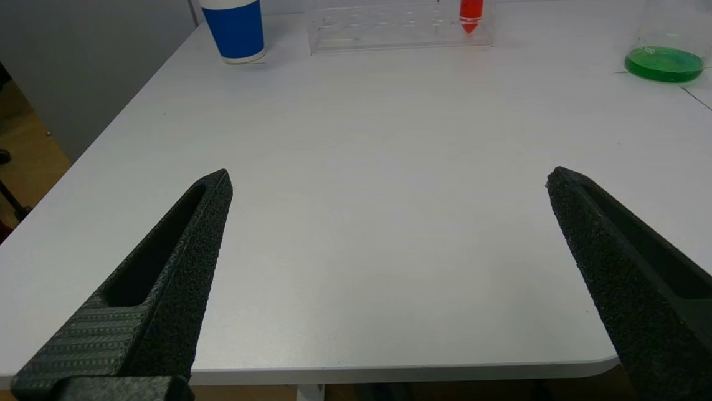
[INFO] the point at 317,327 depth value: 23.9 centimetres
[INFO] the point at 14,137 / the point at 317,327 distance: 270.2 centimetres
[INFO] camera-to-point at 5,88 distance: 258.8 centimetres
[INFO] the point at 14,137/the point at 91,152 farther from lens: the point at 14,137
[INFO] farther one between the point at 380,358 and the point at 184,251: the point at 380,358
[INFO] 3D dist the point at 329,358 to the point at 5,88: 335.4 centimetres
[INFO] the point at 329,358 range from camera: 22.5 centimetres
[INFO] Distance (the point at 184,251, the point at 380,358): 16.1 centimetres
